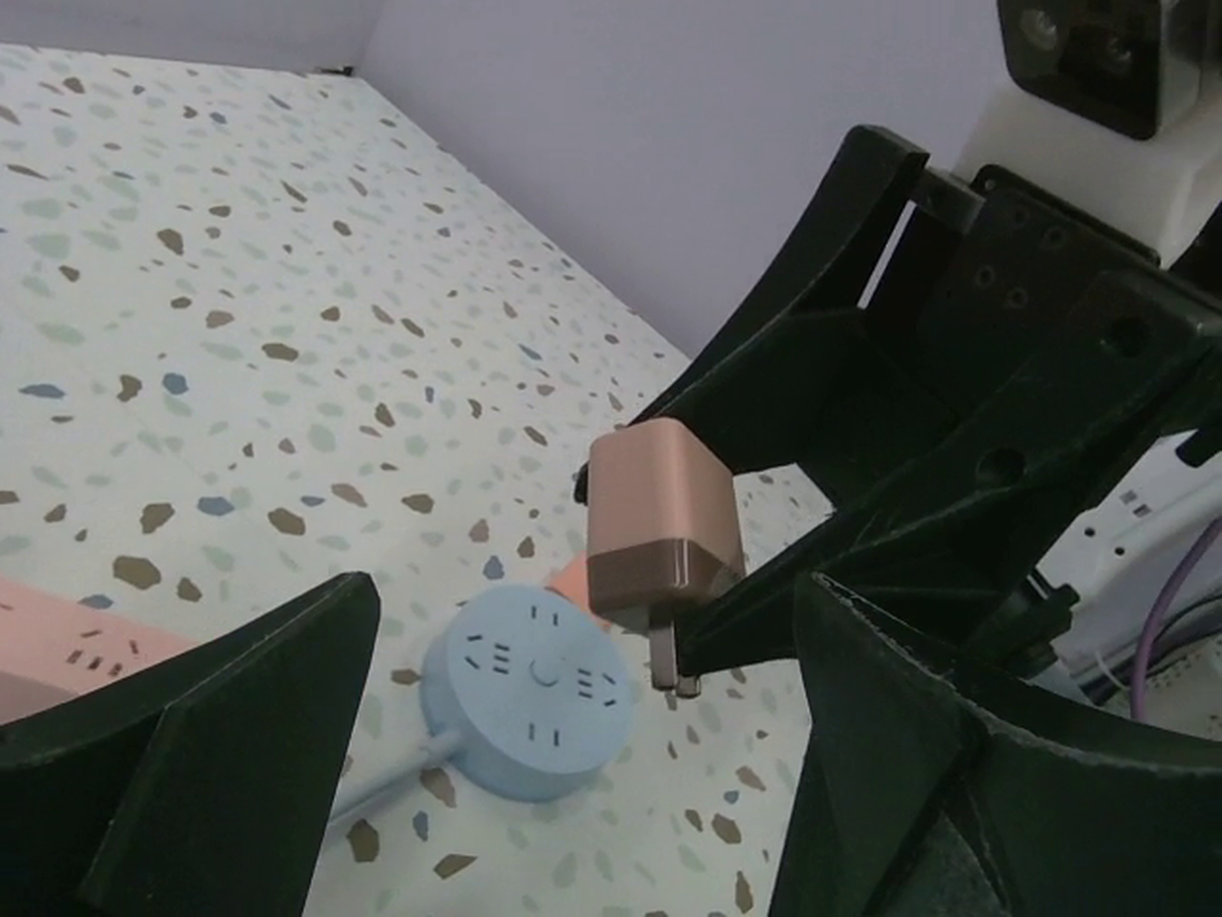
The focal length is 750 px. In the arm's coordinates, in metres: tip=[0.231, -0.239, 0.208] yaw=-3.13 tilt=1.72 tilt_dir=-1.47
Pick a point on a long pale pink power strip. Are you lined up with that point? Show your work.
Long pale pink power strip: at (65, 650)
Where the gripper would land if lowered vertically: below the picture
Gap right in the picture ≈ -0.103 m
Gap up in the picture ≈ 0.052 m
Picture right, in the arm's axes = (cos(yaw), sin(yaw)) = (cos(-3.13), sin(-3.13)) = (-1.000, -0.012)
Picture up, in the arm's axes = (-sin(yaw), cos(yaw)) = (0.012, -1.000)
Move = gap right × picture right + gap up × picture up = -0.103 × (-1.000, -0.012) + 0.052 × (0.012, -1.000) = (0.104, -0.051) m
New position = tip + move = (0.231, -0.239) + (0.104, -0.051) = (0.335, -0.290) m
Length of the move = √(0.104² + (-0.051)²) = 0.116 m
Lined up (within 0.02 m)? 0.116 ≥ 0.02, so no
